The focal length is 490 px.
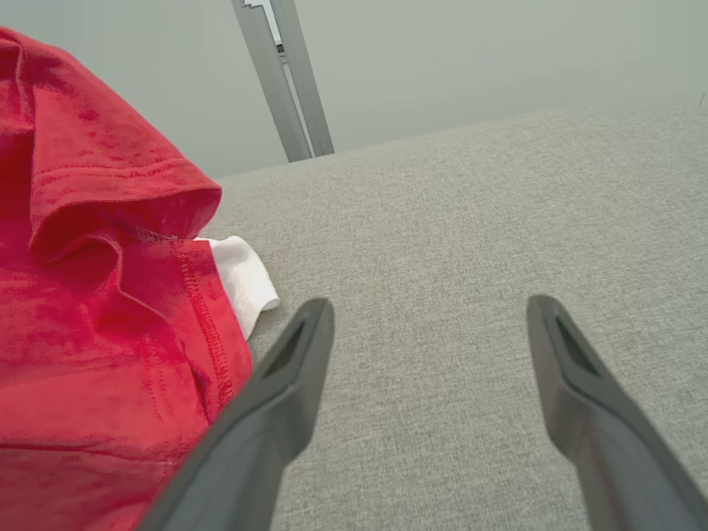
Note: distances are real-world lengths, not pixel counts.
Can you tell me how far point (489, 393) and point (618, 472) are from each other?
0.469 feet

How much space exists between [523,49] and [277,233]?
53.5 centimetres

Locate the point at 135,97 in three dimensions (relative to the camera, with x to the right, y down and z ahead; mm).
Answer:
(-301, -235, 721)

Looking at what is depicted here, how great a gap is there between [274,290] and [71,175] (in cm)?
10.6

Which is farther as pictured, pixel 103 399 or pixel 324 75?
pixel 324 75

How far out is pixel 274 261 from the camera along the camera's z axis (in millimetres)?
316

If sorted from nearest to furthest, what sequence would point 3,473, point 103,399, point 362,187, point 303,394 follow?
1. point 303,394
2. point 3,473
3. point 103,399
4. point 362,187

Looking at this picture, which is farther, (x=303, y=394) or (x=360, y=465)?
(x=360, y=465)

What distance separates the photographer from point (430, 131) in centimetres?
75.6

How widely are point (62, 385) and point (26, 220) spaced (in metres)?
0.08

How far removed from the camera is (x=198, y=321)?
9.39 inches

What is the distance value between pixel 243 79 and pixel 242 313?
54.1 centimetres

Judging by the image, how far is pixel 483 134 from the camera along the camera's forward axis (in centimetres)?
42.8

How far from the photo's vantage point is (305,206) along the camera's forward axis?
37.1 centimetres

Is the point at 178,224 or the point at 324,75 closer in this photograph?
the point at 178,224

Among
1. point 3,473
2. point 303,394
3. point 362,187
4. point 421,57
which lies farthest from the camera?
point 421,57

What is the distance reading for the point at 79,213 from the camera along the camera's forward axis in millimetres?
222

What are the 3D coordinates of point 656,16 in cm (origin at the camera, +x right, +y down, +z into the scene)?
(43.2, -35.8, 65.3)

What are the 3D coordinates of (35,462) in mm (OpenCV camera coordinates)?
(-103, 64, 169)

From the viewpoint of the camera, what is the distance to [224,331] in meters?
0.24

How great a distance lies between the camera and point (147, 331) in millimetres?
224

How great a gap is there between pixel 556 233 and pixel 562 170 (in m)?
0.08

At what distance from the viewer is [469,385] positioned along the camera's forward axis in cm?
21.1
